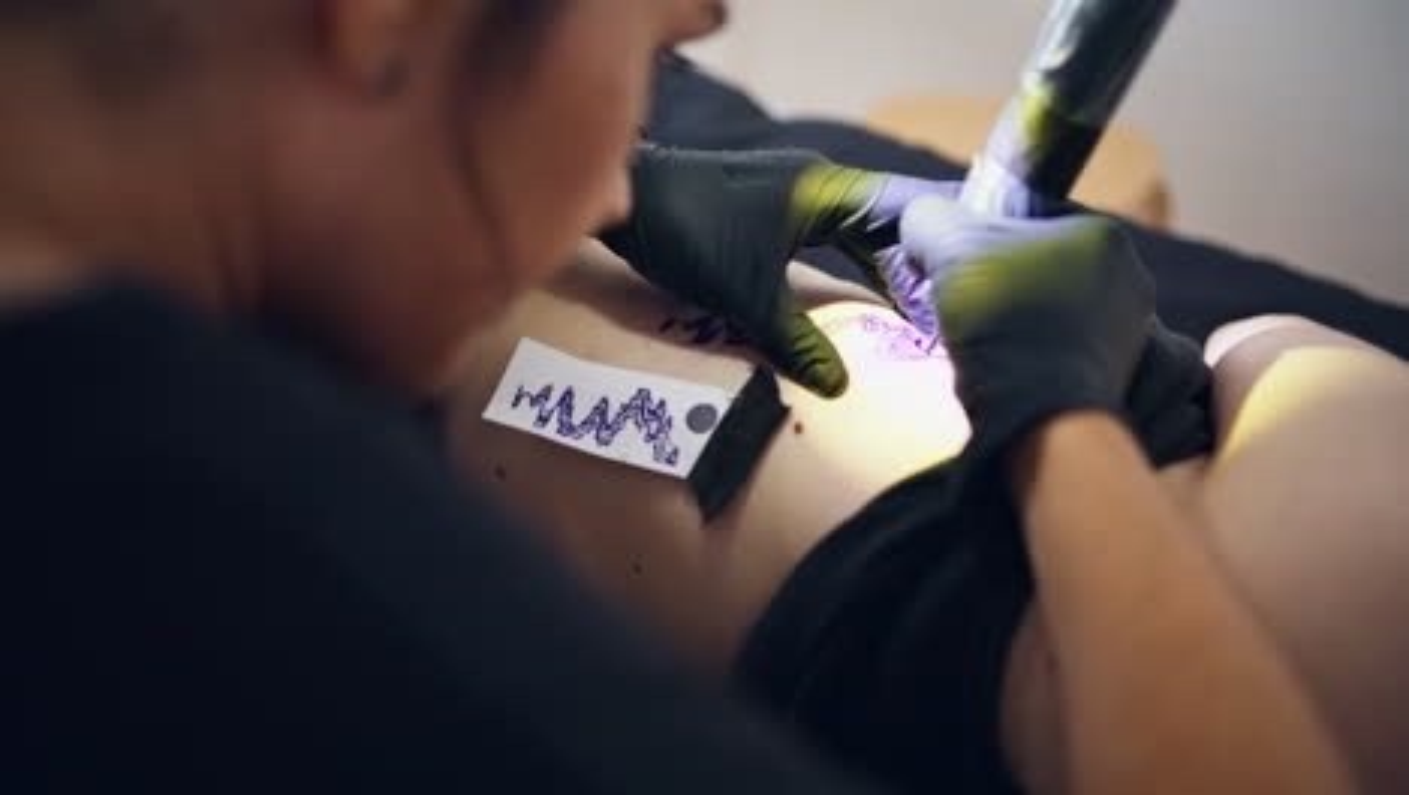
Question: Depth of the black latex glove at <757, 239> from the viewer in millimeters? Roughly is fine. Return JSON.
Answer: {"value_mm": 746}

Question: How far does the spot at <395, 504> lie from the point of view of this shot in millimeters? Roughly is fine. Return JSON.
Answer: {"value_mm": 425}

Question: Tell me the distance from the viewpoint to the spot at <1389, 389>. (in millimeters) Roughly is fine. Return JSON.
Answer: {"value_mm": 666}

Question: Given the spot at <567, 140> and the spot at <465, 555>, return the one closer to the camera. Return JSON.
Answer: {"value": "spot at <465, 555>"}

